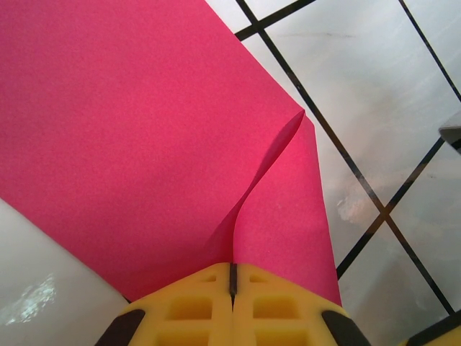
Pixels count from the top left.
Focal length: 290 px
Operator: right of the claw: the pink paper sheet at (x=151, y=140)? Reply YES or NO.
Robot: NO
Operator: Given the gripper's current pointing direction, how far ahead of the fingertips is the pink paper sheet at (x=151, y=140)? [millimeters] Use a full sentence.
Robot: The pink paper sheet at (x=151, y=140) lies ahead of the gripper tips, along the gripper axis, by 21 millimeters.
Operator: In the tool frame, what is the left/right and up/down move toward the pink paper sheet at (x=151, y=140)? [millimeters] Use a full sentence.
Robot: To line the gripper up with the pink paper sheet at (x=151, y=140) in its own frame, it should move 27 millimeters to the left and 40 millimeters up.
